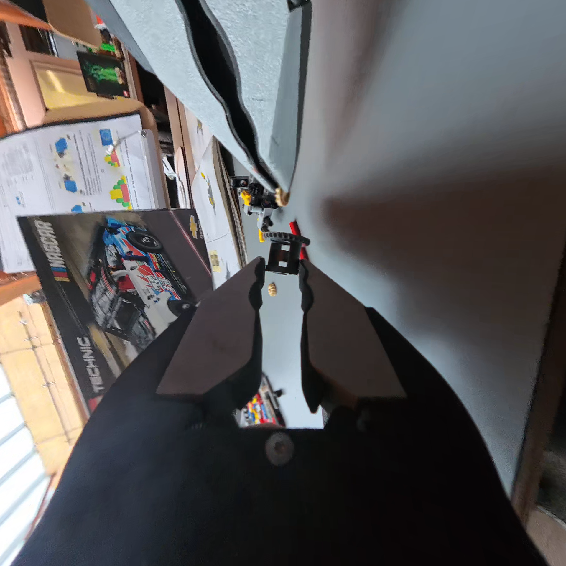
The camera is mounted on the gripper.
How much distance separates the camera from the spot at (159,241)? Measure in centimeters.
44 centimeters
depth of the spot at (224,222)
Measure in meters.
0.32 meters
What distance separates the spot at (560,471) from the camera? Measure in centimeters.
8 centimeters
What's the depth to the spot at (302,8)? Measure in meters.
0.06 meters
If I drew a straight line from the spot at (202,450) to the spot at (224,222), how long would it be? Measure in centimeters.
30 centimeters
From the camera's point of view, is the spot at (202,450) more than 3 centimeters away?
yes
